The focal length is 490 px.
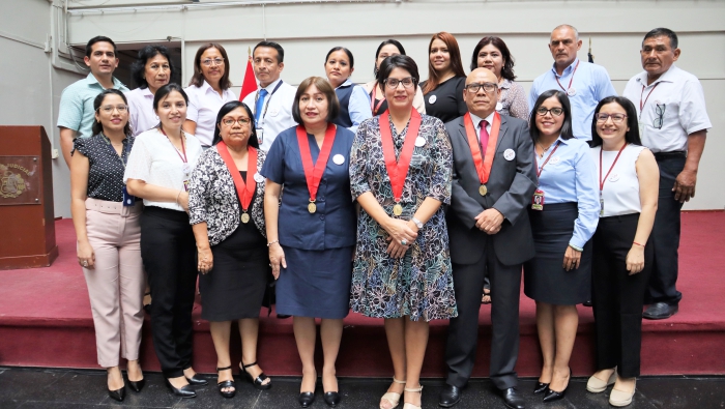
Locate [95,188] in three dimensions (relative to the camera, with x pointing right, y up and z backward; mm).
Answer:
(-1422, 83, -2637)

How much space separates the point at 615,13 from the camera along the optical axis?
6469 mm

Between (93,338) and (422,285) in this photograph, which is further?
(93,338)

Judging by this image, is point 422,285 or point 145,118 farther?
point 145,118

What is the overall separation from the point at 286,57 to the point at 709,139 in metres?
5.89

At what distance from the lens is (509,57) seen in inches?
125

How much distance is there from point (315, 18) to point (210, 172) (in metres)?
4.79

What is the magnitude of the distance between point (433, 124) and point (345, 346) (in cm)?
143

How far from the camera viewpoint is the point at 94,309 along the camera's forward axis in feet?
8.85

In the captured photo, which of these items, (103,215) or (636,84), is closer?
(103,215)

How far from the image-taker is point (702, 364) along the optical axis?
9.59 ft

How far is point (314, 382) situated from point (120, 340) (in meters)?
1.13

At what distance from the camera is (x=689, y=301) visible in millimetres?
3238

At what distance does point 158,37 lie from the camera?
6.95 metres

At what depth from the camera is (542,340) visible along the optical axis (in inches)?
108

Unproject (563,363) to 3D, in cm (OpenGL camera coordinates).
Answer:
(109, -86, -267)

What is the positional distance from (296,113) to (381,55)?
1089 millimetres

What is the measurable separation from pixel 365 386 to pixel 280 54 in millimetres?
2104

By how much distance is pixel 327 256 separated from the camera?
2477 mm

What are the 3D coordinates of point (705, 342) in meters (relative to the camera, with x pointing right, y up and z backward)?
(2.02, -0.81, -2.91)

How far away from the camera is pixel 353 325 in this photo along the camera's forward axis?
2939 millimetres
